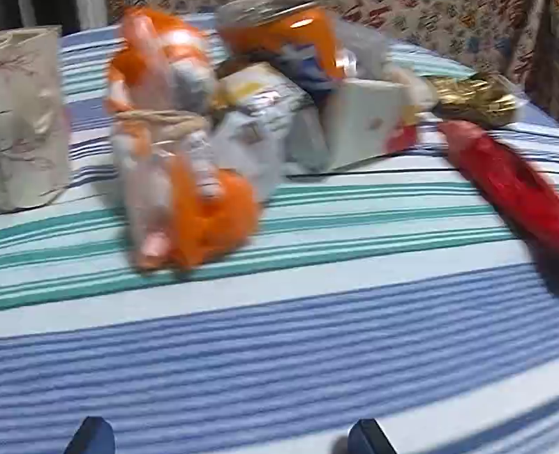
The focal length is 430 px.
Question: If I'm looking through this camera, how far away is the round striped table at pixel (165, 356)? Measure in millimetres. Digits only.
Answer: 127

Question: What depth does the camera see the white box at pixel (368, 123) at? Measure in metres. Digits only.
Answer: 0.197

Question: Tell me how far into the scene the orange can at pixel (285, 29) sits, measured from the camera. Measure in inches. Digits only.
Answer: 6.9

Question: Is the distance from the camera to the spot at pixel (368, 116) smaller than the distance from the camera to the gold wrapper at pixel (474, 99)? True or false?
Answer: true

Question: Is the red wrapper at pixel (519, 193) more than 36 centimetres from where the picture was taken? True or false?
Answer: false

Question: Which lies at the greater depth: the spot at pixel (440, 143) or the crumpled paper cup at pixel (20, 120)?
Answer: spot at pixel (440, 143)

